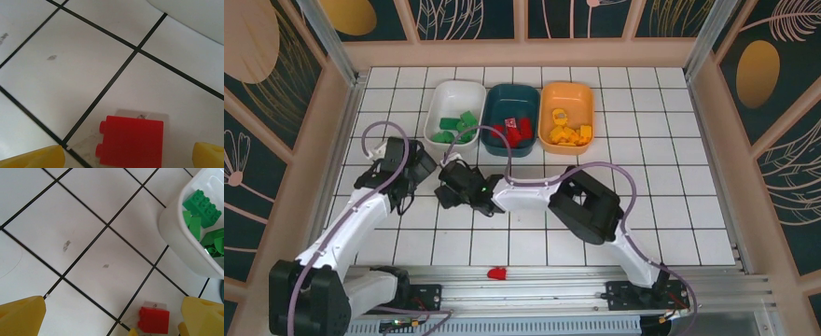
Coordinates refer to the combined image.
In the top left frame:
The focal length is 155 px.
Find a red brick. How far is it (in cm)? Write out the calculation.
Pixel: (132, 143)
Opposite edges: (103, 139), (162, 147)
Size in the image = √((162 - 103)² + (147 - 139)²) = 60 px
Real size ≈ 3.8 cm
Distance from the camera = focal length · real size / size in the image = 155 · 3.8 / 60 = 9.8 cm
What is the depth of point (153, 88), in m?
0.124
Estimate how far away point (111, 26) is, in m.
0.148
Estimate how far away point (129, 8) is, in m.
0.153
